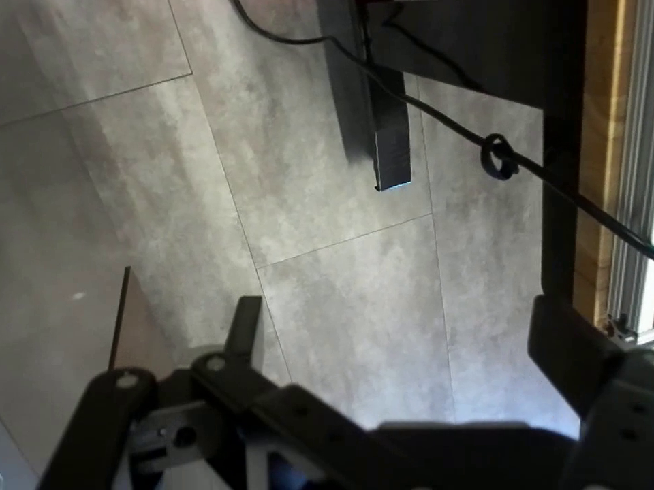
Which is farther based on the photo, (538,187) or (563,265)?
(538,187)

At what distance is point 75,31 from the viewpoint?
82.8cm

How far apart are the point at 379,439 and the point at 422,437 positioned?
0.012 metres

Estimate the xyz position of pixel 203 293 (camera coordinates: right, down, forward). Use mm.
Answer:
(-274, 108, 1095)

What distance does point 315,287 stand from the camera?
1173 millimetres

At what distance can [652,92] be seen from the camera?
0.357m

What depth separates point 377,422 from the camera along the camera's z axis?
1406 mm

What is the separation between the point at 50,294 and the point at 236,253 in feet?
1.814

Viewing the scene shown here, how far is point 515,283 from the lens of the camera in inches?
52.64

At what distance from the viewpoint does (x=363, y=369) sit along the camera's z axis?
51.72 inches

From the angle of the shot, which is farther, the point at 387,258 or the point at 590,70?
the point at 387,258

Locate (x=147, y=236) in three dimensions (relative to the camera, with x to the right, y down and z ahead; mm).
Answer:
(-365, -17, 1003)

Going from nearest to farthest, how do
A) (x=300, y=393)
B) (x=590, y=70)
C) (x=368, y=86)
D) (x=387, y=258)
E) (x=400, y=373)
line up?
(x=300, y=393)
(x=590, y=70)
(x=368, y=86)
(x=387, y=258)
(x=400, y=373)

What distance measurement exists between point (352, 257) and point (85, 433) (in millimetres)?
1082

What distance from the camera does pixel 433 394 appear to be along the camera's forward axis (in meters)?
1.422

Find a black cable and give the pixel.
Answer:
(452, 123)

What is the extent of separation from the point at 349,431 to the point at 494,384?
151.8 cm

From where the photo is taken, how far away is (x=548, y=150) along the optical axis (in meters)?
0.479
